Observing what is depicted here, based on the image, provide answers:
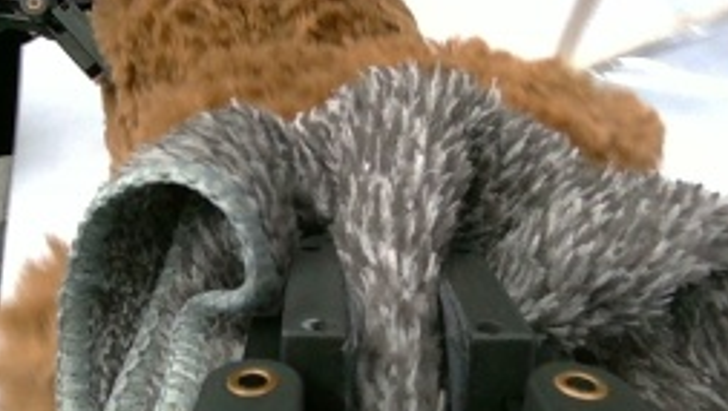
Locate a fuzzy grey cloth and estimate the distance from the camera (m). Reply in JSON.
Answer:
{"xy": [427, 179], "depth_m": 0.095}

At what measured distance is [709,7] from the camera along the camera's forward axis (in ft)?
1.128

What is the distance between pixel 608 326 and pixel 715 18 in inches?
11.94

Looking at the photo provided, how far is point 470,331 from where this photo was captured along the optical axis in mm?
73

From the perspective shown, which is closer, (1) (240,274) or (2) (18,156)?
(1) (240,274)

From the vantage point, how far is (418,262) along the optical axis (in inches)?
3.43

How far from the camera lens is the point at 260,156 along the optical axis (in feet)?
0.309

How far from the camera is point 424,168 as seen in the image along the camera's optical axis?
0.315ft

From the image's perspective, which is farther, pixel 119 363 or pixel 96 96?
pixel 96 96

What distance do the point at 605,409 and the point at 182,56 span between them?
149 millimetres

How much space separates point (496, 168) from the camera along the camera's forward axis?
109mm

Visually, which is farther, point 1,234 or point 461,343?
point 1,234

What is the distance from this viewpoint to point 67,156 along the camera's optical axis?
376 mm

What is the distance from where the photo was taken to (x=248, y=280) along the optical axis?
8.7 centimetres

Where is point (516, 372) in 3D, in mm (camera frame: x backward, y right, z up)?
(-74, 18, -20)

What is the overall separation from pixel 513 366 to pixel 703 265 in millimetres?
39

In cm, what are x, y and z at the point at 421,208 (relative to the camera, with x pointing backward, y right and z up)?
(-9.2, 0.8, 0.0)

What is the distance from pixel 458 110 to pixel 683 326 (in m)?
0.049
